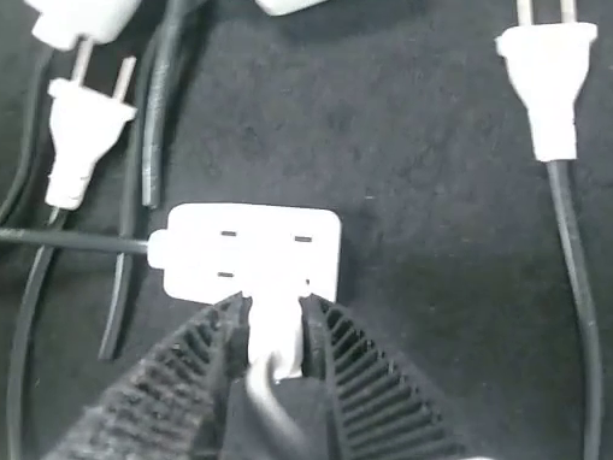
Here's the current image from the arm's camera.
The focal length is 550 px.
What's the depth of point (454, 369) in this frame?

6.6 inches

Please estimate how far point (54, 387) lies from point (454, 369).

5.0 inches

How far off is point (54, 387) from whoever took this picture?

7.0 inches

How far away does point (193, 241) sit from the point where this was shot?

6.1 inches

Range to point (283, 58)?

6.9 inches

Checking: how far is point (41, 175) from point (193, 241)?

2.5 inches

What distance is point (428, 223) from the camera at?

6.6 inches

